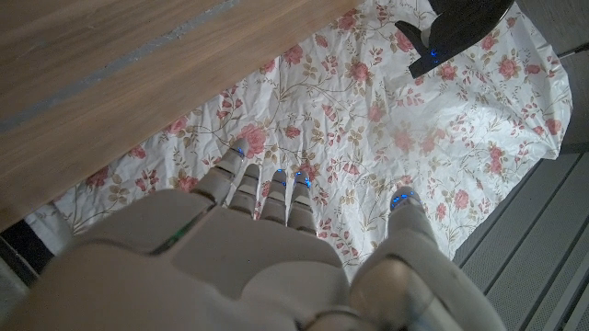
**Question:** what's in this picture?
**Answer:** a grey robot hand with blue lights on its fingertips reaches over a wrinkled white floral sheet, with a wood-look surface on the left, grey slatted flooring on the right and a dark object at the top right.

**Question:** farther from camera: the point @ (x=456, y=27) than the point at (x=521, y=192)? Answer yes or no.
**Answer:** no

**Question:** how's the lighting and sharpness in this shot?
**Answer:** the lighting is a bit dim and the image looks slightly soft and hazy.

